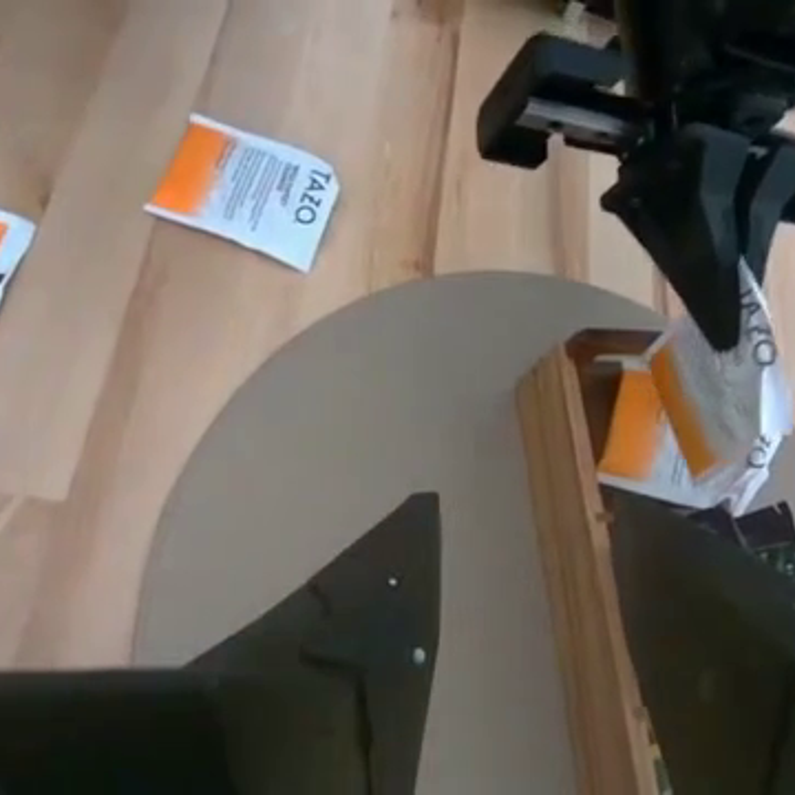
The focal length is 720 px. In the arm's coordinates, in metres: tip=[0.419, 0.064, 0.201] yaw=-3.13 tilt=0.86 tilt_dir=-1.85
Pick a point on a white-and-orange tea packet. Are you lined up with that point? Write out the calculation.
White-and-orange tea packet: at (701, 400)
Where the gripper would land if it went straight down: (331, 663)
Gap right in the image ≈ 0.124 m
Gap up in the image ≈ 0.094 m
Image right, in the arm's axes = (cos(yaw), sin(yaw)) = (cos(-3.13), sin(-3.13)) = (-1.000, -0.012)
Image up, in the arm's axes = (-sin(yaw), cos(yaw)) = (0.012, -1.000)
Move = gap right × image right + gap up × image up = 0.124 × (-1.000, -0.012) + 0.094 × (0.012, -1.000) = (-0.123, -0.095) m
Target = tip + move = (0.419, 0.064) + (-0.123, -0.095) = (0.296, -0.031) m
Distance to move = √((-0.123)² + (-0.095)²) = 0.155 m
Lined up (within 0.02 m)? 0.155 ≥ 0.02, so no
